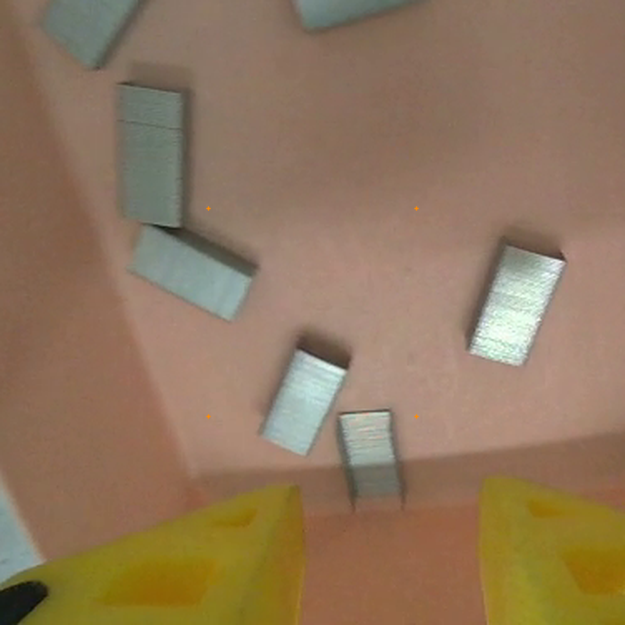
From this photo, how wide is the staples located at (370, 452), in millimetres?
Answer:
12 mm
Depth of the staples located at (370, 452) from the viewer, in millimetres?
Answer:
154 mm
